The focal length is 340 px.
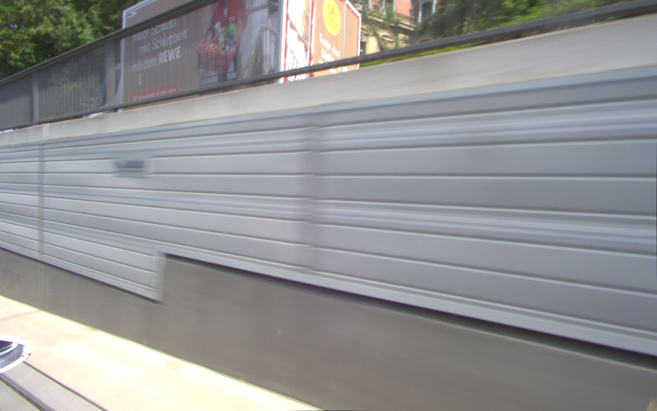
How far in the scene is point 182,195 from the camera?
329 cm

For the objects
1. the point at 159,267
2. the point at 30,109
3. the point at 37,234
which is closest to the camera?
the point at 159,267

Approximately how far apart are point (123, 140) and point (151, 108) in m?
0.57

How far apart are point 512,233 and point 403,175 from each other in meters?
0.69

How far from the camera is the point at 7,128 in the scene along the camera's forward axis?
21.4 feet

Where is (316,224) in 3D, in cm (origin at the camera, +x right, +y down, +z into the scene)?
(-9, 9, 246)

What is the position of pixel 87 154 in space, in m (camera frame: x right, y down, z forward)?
(-3.13, -0.71, 4.35)

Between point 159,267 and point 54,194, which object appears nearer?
point 159,267

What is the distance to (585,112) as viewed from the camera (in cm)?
163

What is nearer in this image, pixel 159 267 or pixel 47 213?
pixel 159 267

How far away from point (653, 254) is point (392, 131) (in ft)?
4.63

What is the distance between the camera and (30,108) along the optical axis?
591cm

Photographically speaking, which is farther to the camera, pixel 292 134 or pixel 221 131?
pixel 221 131

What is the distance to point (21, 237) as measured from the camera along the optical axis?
18.5 feet

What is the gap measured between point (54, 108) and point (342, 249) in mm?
5640

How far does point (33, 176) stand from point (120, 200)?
2.69 meters

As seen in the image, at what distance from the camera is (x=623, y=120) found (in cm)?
157

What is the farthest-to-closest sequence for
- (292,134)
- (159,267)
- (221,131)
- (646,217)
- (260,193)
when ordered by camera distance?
(159,267) > (221,131) > (260,193) > (292,134) > (646,217)

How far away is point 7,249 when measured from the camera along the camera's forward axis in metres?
6.07

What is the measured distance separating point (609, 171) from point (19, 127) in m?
8.62

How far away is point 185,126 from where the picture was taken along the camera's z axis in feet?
10.7

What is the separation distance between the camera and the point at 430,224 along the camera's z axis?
6.73ft

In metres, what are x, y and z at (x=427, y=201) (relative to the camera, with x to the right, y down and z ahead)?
(0.60, -0.06, 2.03)
